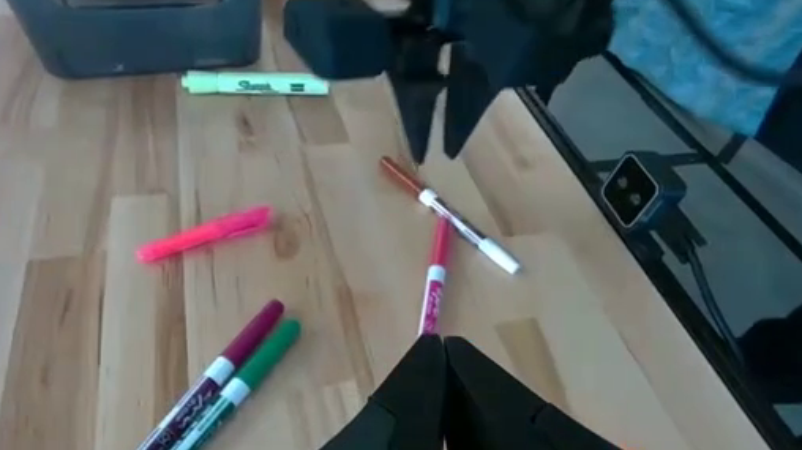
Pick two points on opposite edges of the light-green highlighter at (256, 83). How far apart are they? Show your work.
Real span ≈ 12.3 cm
Endpoints: (182, 82), (329, 84)
Span in the image = √((329 − 182)² + (84 − 82)²) = 147 px
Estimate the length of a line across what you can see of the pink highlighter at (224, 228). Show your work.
Real span ≈ 8.8 cm
Endpoints: (137, 254), (273, 214)
Span in the image = √((273 − 137)² + (254 − 214)²) = 142 px
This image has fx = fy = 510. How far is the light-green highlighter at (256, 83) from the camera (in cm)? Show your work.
Distance from the camera = focal length × real span / span in the image = 510 × 12.3 / 147 = 42.7 cm
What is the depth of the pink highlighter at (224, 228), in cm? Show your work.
Distance from the camera = focal length × real span / span in the image = 510 × 8.8 / 142 = 31.6 cm
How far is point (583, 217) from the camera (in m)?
0.404
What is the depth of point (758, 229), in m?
1.857
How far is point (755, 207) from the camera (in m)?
1.940
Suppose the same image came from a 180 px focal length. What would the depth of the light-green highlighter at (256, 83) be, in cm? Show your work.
Distance from the camera = focal length × real span / span in the image = 180 × 12.3 / 147 = 15.1 cm
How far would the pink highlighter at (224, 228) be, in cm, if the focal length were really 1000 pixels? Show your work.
Distance from the camera = focal length × real span / span in the image = 1000 × 8.8 / 142 = 62.0 cm
